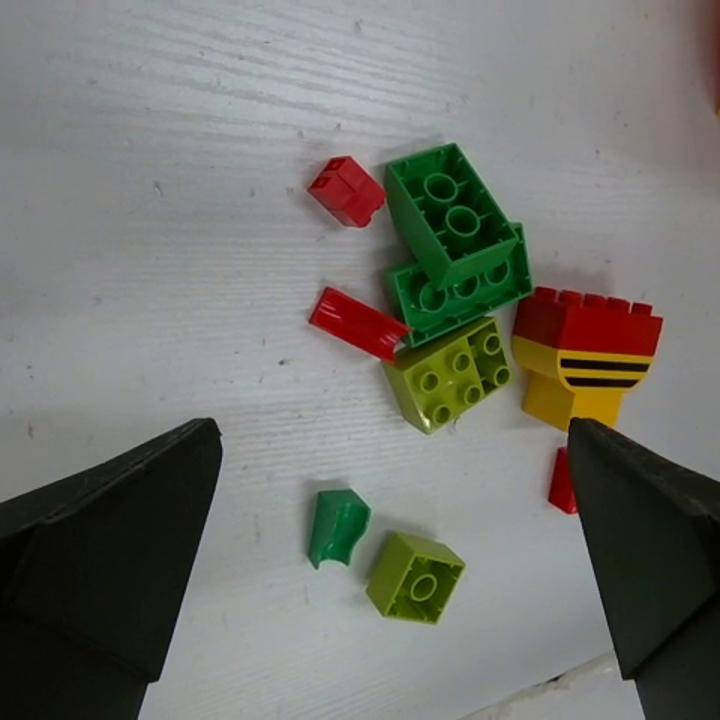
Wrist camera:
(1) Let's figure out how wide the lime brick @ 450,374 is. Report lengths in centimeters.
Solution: That'd be about 3.3 cm.
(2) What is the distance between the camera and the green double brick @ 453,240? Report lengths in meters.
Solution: About 0.217 m.
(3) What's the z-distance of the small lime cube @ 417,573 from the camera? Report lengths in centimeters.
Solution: Its depth is about 25.9 cm.
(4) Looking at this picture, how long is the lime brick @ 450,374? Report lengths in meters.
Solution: 0.051 m end to end.
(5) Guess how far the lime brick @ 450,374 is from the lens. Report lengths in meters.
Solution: The lime brick @ 450,374 sits about 0.240 m away.
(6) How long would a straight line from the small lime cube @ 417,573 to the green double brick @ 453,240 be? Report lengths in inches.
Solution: Estimated: 5.7 in.
